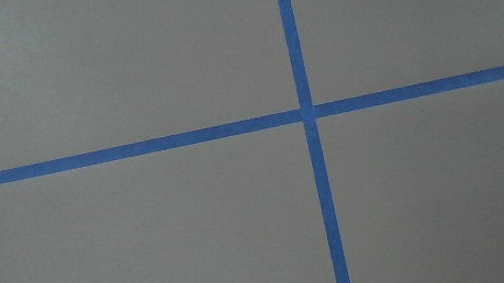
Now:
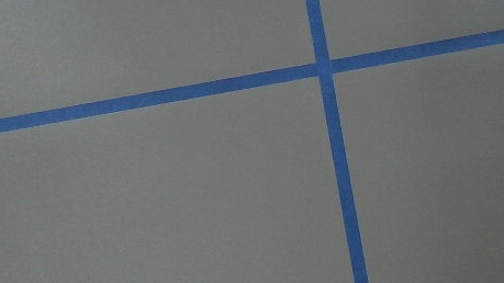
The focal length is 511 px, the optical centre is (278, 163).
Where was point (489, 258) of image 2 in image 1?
out of view
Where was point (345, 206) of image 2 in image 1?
[332, 246]
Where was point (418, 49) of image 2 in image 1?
[398, 93]
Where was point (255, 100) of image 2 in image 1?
[242, 146]
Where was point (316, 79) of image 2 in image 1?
[301, 124]
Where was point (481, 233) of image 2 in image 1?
[466, 268]
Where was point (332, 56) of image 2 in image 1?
[315, 102]
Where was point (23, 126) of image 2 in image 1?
[20, 178]
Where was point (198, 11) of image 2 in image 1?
[185, 63]
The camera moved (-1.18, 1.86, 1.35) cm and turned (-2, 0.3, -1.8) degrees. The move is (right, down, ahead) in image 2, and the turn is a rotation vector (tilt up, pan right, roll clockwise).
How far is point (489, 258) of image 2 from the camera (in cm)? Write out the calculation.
In image 1: out of view, so can't triangulate
Depth: about 36.6 cm
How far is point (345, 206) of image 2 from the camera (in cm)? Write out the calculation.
In image 1: (332, 246)
Lens distortion: small
Without the rotation = (332, 246) rotated by (2, -0.3, 1.8) degrees = (327, 229)
Shift in y = 229 - 206 = 23 px
Pixels from centre = 229 - 163 = 66 px
Depth = (focal length * move down - pixels from centre * move ahead) / shift = (511 * 1.86 - 66 * 1.35) / 23 = (950.46 - 89.1) / 23 = 861.36 / 23 = 37.5 cm
